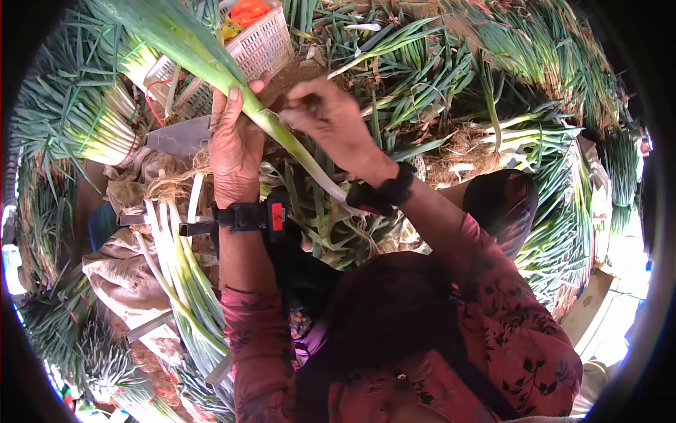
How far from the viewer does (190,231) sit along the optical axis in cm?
35.3

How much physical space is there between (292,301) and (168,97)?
2.138ft

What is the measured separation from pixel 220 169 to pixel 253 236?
0.098 meters

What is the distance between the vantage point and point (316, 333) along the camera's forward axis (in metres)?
0.344

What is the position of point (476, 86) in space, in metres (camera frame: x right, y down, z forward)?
(0.741, -0.602, 0.778)

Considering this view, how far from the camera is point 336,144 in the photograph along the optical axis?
0.233 meters

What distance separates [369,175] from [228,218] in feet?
0.602

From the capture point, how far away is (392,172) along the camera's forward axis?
0.805 ft

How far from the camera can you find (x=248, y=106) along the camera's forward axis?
23.8cm

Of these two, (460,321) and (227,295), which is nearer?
(460,321)

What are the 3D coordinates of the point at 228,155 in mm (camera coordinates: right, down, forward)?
(-120, -60, 233)

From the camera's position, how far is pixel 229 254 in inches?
10.17

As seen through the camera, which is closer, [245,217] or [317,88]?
[317,88]

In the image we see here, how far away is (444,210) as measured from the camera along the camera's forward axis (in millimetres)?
257

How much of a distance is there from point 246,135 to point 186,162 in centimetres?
53.1

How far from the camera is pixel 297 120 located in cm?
23.5

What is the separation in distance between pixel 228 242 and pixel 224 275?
5.2 cm

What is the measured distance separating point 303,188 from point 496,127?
2.526ft

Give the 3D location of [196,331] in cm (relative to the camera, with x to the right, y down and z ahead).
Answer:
(-43.7, 41.0, 52.0)

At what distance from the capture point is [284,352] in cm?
25.7
